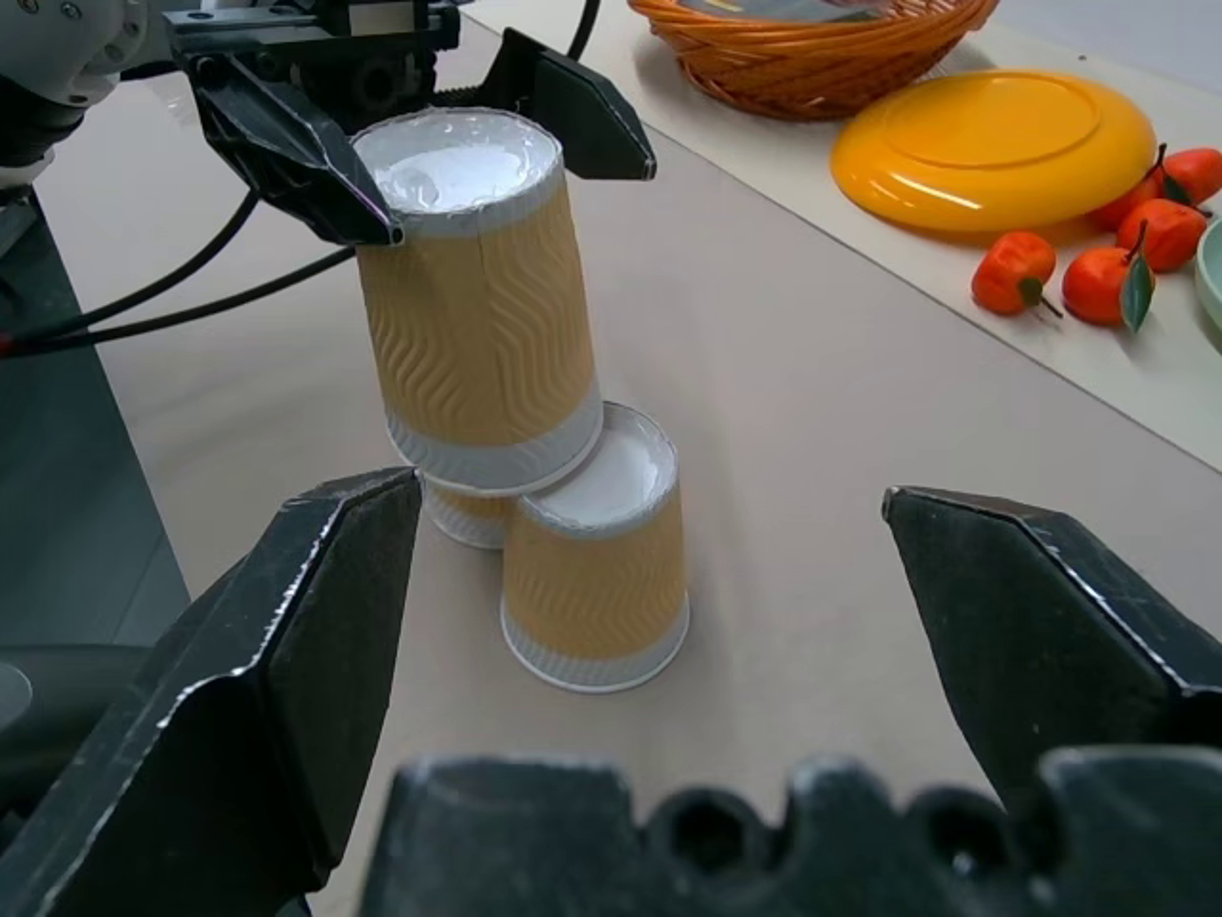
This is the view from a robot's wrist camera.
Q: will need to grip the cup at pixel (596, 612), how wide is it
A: 5.7cm
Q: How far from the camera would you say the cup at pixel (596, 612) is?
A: 23.7cm
